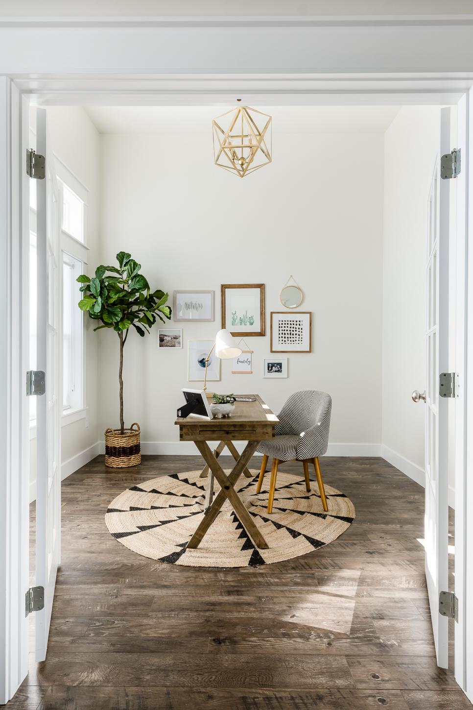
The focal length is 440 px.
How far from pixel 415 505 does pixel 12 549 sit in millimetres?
2895

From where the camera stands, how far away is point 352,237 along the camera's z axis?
16.4 feet

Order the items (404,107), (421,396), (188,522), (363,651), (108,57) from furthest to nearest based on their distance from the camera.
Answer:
1. (404,107)
2. (188,522)
3. (421,396)
4. (363,651)
5. (108,57)

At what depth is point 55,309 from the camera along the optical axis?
206 centimetres

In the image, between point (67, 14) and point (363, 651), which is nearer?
point (67, 14)

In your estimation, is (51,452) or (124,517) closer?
(51,452)

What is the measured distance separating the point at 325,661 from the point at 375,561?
0.91m

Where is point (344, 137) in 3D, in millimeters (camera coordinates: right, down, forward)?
(1207, -2415, 4930)

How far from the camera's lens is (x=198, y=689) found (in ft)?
5.01

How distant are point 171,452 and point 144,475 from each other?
891 millimetres

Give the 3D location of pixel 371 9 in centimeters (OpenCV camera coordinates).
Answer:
(44, -111, 143)

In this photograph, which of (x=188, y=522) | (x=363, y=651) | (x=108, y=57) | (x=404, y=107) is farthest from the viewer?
(x=404, y=107)

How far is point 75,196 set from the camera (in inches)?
175

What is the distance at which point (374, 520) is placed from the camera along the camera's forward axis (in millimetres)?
3072

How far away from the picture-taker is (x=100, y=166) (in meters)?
5.07

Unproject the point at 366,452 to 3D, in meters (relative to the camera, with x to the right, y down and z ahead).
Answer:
(1.46, 1.10, 4.98)

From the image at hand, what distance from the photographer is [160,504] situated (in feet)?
11.0

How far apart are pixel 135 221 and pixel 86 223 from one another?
22.6 inches

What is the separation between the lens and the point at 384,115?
14.8 feet

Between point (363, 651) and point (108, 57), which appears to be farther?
point (363, 651)

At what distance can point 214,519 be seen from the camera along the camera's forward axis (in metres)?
2.68

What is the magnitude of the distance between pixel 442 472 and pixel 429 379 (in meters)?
0.55

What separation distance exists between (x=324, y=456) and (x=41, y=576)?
12.1 ft
